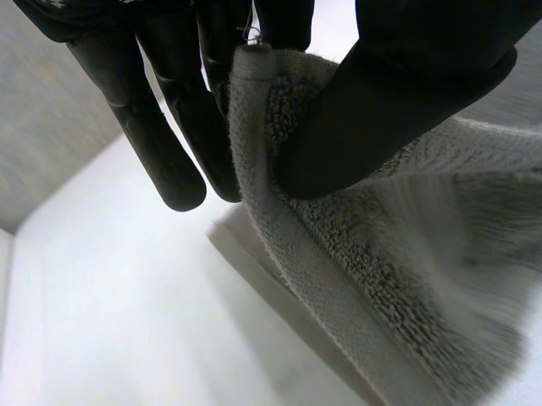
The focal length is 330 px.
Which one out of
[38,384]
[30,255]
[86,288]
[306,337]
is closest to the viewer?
[306,337]

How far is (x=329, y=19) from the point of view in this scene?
50.0 cm

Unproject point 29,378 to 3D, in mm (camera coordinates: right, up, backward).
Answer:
(-243, -174, -331)

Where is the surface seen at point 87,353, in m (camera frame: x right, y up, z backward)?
(-0.175, -0.140, -0.312)

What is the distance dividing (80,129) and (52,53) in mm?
126

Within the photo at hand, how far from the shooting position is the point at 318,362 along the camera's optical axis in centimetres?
20.1

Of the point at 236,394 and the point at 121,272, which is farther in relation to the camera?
the point at 121,272

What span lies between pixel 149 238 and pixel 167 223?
2.6 cm

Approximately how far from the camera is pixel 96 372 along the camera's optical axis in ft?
0.955

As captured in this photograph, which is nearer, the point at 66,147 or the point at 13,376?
the point at 13,376

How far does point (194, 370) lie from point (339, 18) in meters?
0.491

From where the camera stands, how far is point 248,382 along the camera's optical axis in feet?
0.705

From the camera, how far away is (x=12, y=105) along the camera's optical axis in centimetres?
52.8

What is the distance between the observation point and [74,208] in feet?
1.759

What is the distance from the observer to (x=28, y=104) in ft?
1.765

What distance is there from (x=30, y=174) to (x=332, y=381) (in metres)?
0.626

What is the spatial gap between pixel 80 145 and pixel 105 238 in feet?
0.861

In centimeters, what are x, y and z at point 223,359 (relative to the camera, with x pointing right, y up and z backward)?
(-3.5, -10.9, -23.6)

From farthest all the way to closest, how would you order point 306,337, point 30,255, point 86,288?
point 30,255, point 86,288, point 306,337

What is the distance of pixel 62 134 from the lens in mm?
581

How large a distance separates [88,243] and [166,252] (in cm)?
17.0

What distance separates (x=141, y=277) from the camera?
1.128ft

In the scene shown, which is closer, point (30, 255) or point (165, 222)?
point (165, 222)
